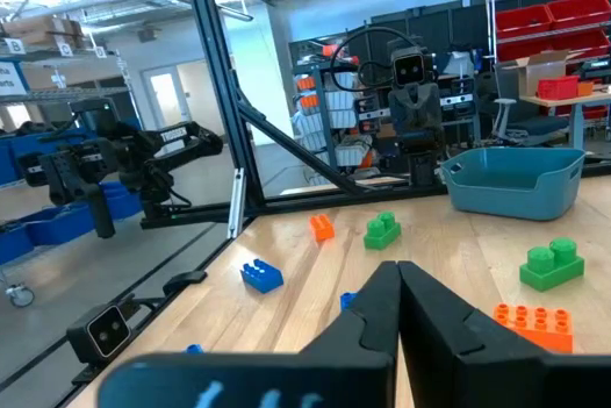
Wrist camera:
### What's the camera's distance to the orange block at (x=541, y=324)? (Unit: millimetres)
316 mm

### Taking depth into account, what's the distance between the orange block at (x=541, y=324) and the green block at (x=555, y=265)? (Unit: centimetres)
10.4 cm

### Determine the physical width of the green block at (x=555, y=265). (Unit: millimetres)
42 mm

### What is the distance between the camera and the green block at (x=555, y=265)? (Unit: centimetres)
39.6 cm

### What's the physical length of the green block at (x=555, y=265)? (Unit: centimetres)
6.1 cm

